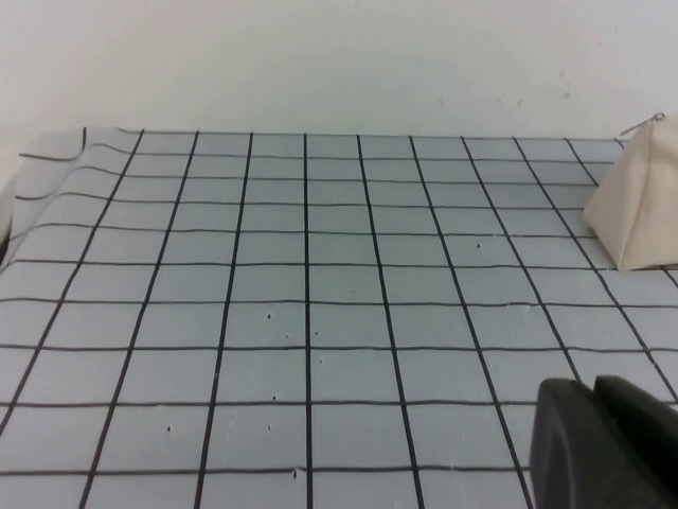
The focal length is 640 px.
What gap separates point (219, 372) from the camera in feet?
1.146

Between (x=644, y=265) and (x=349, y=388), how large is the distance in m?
0.236

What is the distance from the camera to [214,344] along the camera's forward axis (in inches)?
14.44

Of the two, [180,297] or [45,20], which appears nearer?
[180,297]

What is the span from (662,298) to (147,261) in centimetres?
33.9

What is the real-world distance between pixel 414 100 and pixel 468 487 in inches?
15.19

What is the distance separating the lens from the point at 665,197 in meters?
0.415

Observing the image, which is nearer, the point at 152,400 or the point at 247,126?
the point at 152,400

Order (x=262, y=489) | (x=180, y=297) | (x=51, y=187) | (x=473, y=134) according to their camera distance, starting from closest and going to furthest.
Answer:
1. (x=262, y=489)
2. (x=180, y=297)
3. (x=51, y=187)
4. (x=473, y=134)

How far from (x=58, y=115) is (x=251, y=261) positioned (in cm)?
27.2

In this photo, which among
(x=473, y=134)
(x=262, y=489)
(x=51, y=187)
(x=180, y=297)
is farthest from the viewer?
(x=473, y=134)

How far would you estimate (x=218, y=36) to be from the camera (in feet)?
1.785

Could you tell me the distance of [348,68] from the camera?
56.6 cm

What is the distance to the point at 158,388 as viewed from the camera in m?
0.338

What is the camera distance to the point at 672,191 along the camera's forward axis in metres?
0.412

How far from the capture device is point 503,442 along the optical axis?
1.045ft

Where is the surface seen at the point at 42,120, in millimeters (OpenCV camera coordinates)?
(-262, -128, 580)

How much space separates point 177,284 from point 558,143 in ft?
1.277

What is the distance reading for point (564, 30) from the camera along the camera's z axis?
55.6 cm

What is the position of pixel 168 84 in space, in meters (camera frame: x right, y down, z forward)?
(-0.146, -0.158, 0.567)

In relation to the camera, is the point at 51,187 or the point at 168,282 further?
the point at 51,187

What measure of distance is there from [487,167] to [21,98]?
0.413 meters

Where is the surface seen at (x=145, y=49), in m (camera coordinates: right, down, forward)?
(-0.161, -0.182, 0.548)
